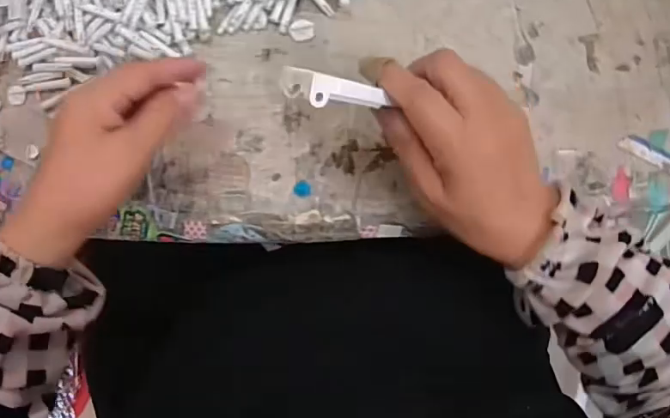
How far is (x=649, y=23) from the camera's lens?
16.61 inches

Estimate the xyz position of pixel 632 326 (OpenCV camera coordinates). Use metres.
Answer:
(0.185, 0.080, 0.287)

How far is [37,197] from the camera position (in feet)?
0.84

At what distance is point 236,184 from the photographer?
37.0cm

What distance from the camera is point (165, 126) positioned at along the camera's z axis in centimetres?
28.6

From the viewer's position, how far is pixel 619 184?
409mm

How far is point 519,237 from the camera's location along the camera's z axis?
291 millimetres

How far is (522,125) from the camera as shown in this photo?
11.30 inches

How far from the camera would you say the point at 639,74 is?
416 mm

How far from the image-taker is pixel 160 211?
0.37 meters
